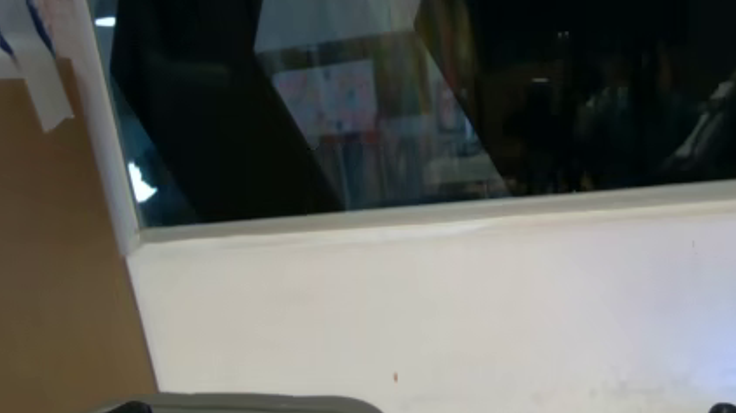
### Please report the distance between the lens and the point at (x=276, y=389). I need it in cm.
75.0 centimeters

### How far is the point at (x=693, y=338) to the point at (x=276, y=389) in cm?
51.6 centimeters

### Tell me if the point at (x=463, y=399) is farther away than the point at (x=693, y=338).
yes

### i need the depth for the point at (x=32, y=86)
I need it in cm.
66.3 centimeters

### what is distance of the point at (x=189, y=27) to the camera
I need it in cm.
72.7 centimeters

